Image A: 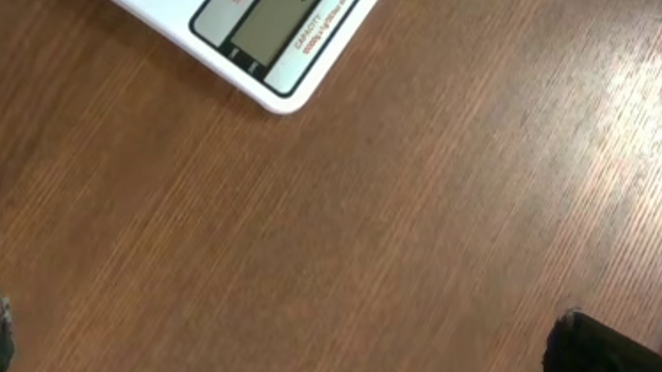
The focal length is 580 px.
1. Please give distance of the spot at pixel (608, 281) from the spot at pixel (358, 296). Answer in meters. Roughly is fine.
About 0.12 meters.
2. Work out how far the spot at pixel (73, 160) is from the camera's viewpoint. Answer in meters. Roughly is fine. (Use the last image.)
About 0.26 meters.
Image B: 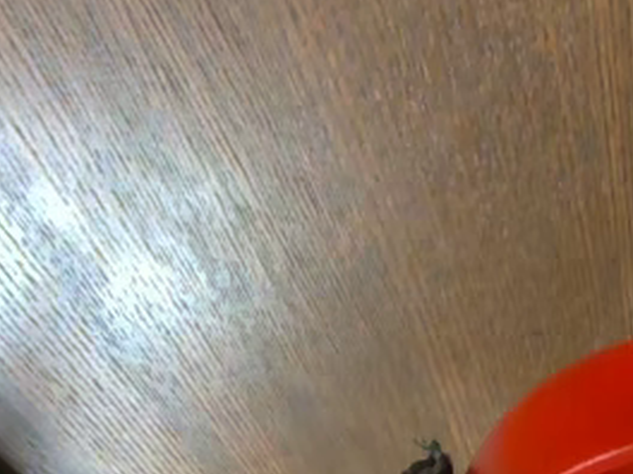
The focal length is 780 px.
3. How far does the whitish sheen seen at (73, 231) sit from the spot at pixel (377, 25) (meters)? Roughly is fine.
About 0.10 meters.
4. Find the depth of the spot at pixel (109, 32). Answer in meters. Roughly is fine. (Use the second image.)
About 0.19 meters.
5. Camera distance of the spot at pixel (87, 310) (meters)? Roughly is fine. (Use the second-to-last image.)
About 0.25 meters.
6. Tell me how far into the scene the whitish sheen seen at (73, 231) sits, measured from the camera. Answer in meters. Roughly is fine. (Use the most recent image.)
About 0.22 meters.
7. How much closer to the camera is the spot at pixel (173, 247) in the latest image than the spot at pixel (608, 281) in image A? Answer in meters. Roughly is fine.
0.06 meters.
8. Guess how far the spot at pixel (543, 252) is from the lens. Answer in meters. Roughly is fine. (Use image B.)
About 0.22 meters.
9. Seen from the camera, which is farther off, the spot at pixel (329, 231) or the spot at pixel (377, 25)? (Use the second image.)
The spot at pixel (329, 231).
